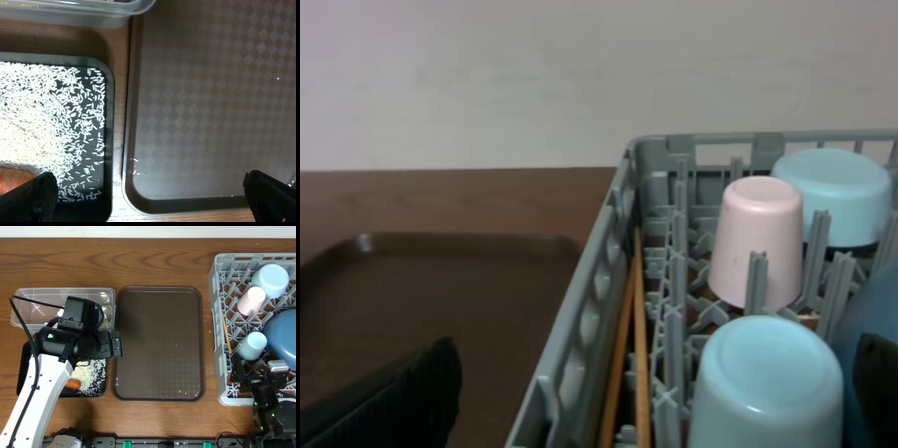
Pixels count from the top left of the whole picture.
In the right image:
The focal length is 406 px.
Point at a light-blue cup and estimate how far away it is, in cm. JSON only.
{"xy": [770, 381], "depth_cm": 15.7}
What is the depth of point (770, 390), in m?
0.154
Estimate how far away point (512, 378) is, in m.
0.295
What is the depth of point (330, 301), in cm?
38.3
